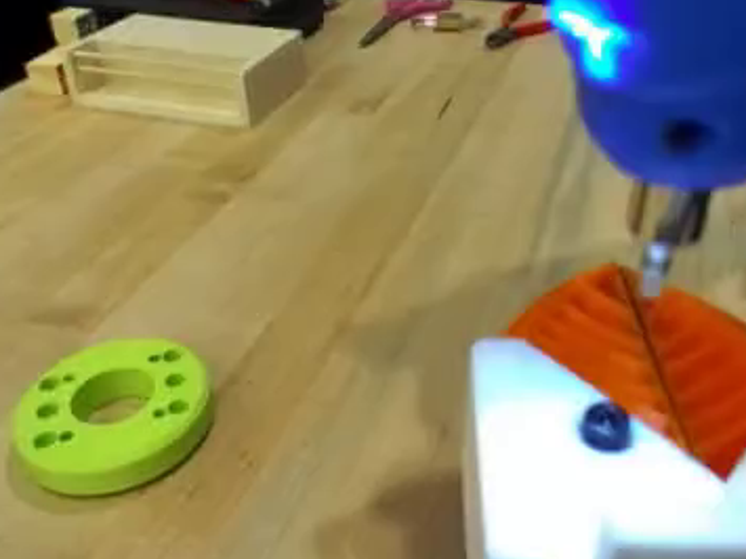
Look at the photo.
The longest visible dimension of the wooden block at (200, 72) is 21.1 centimeters.
